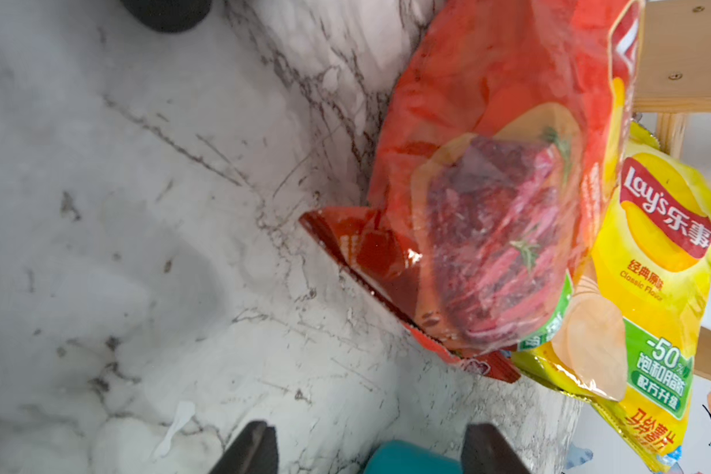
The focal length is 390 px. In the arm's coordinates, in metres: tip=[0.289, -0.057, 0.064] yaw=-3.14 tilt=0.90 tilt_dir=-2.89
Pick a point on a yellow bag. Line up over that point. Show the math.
Yellow bag: at (612, 352)
Spot straight below the gripper: (246, 357)
Error right in the image ≈ 0.176 m
Error up in the image ≈ -0.052 m
Image right, in the arm's axes = (cos(yaw), sin(yaw)) = (cos(-3.14), sin(-3.14)) = (-1.000, -0.002)
Image up, in the arm's axes = (-sin(yaw), cos(yaw)) = (0.002, -1.000)
Move = error right × image right + error up × image up = 0.176 × (-1.000, -0.002) + (-0.052) × (0.002, -1.000) = (-0.176, 0.052) m
New position = tip + move = (0.289, -0.057) + (-0.176, 0.052) = (0.113, -0.005) m
Distance to move = √((-0.176)² + 0.052²) = 0.184 m
Lined up before moving (within 0.02 m)? 0.184 ≥ 0.02, so no
